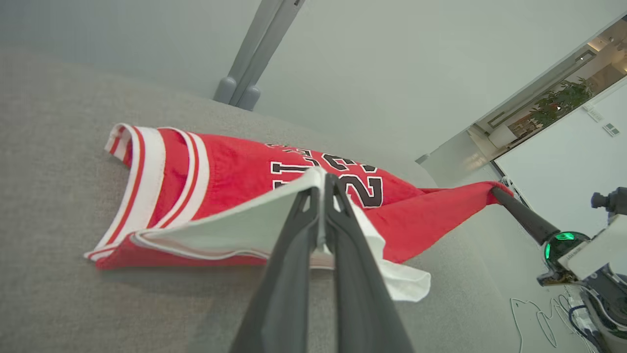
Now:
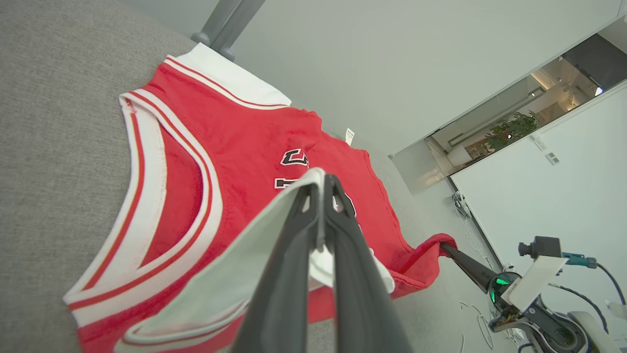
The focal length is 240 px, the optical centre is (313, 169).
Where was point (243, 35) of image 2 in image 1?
[266, 71]
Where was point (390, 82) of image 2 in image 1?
[417, 87]
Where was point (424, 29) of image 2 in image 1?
[448, 30]
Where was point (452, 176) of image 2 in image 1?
[497, 160]
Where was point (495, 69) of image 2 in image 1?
[533, 54]
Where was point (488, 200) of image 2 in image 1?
[540, 182]
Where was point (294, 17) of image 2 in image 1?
[312, 46]
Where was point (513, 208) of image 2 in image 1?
[569, 188]
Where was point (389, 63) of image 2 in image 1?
[413, 69]
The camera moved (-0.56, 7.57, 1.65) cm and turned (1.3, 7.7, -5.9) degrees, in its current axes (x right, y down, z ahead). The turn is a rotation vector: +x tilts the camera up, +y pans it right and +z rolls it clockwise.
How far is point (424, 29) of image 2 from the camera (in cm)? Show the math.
In image 1: (448, 30)
Lens distortion: small
With the camera's turn undone = (448, 30) rotated by (-1.3, -7.7, 5.9) degrees = (419, 58)
Parallax in y = 58 − 29 = 29 px
Pixels from centre = 58 − 169 = -111 px
Depth = (focal length × move down − pixels from centre × move ahead) / parallax = (240 × 7.57 − (-111) × 1.65) / 29 = (1816.8 − (-183.15)) / 29 = 1999.95 / 29 = 69.0 cm
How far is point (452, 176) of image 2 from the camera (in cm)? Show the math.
In image 1: (497, 160)
Lens distortion: small
With the camera's turn undone = (497, 160) rotated by (-1.3, -7.7, 5.9) degrees = (450, 182)
Parallax in y = 182 − 176 = 6 px, too small to triangulate
Estimated depth ≈ 342.0 cm
